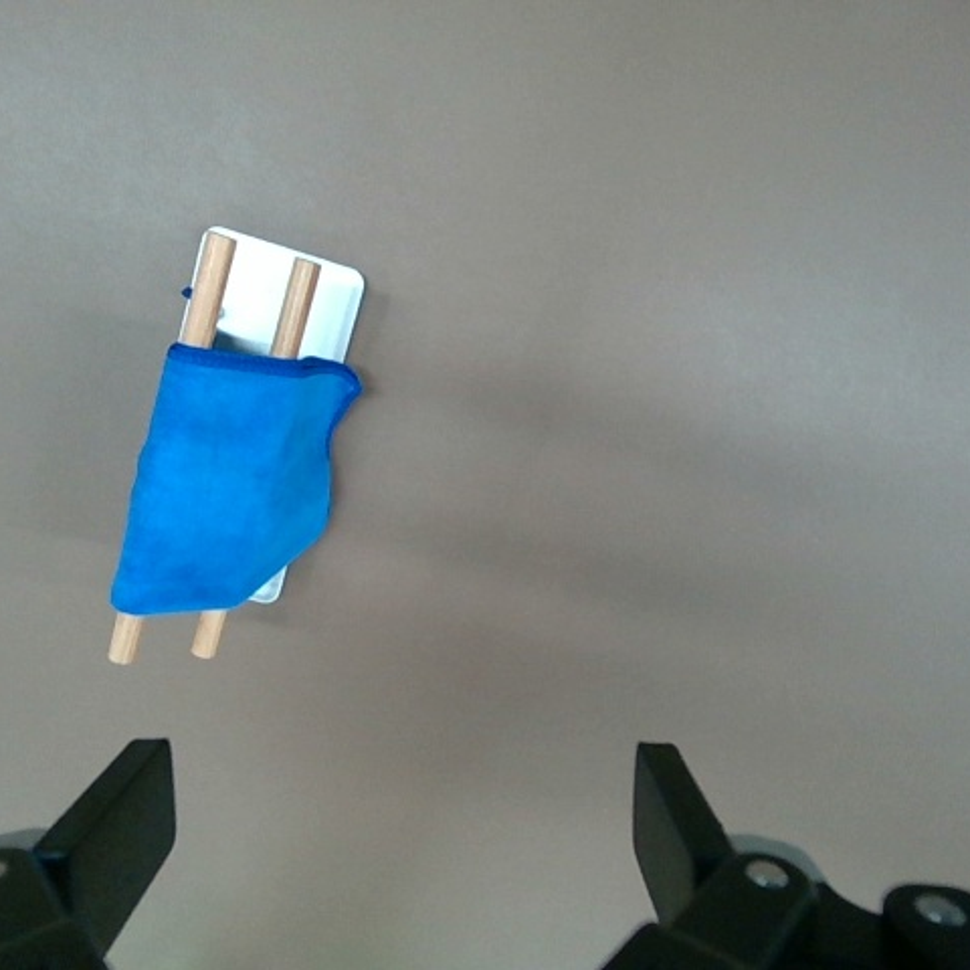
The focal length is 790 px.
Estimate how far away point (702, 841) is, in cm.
11.5
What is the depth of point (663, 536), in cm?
58.9
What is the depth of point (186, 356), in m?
0.390
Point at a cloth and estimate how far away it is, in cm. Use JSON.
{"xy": [233, 465], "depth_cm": 42.3}
